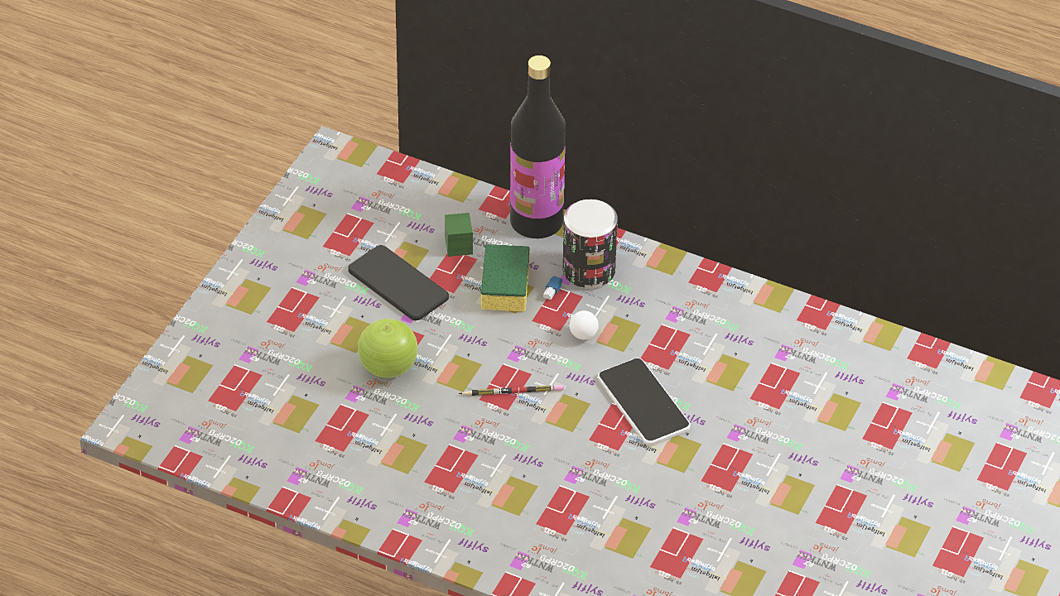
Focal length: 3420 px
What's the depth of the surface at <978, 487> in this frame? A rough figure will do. 4.5m
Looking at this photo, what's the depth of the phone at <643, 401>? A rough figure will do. 4.6m
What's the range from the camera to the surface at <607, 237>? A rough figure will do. 4.7m
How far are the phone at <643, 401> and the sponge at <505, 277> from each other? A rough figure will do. 0.3m
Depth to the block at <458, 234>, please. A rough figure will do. 4.8m
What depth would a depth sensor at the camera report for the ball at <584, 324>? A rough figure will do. 4.7m
